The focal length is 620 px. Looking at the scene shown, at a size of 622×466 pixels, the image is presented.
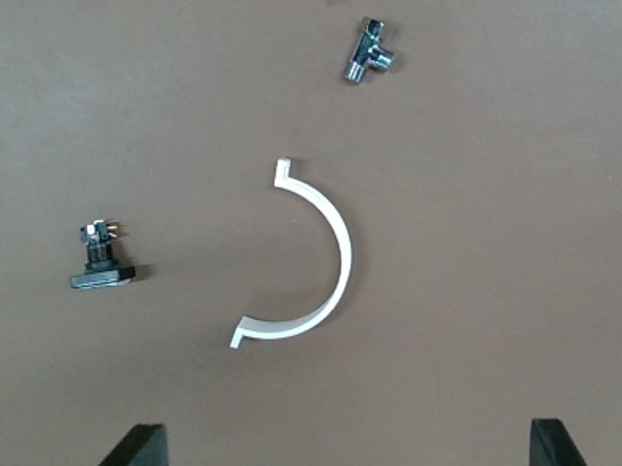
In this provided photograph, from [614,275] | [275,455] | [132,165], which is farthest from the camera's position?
[275,455]

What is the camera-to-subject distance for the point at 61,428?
2.306 ft

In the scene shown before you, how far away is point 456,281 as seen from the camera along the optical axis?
59.8 centimetres

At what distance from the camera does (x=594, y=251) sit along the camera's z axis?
1.865 ft

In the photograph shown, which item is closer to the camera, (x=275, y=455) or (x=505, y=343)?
(x=505, y=343)

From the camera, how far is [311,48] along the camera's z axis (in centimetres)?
57.2

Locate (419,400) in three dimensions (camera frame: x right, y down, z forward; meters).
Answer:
(0.112, 0.172, 0.631)

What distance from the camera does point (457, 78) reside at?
1.822 feet

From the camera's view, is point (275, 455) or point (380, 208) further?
point (275, 455)

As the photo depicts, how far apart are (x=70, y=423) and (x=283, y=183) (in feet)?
1.166

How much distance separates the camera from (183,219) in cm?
62.9

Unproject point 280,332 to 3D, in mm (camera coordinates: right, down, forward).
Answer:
(-29, 97, 623)

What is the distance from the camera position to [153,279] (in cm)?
64.8

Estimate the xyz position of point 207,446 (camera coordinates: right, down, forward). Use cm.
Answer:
(-10.8, 22.5, 68.0)

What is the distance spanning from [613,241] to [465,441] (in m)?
0.255

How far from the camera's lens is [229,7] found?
0.576 metres

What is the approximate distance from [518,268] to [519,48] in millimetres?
211

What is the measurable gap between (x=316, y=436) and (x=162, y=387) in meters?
0.169

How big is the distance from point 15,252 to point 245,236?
23.9 cm

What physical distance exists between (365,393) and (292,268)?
151mm

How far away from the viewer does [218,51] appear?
0.587 meters

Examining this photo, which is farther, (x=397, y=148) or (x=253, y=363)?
(x=253, y=363)

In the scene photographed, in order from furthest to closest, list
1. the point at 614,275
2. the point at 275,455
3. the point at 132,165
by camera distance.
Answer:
1. the point at 275,455
2. the point at 132,165
3. the point at 614,275
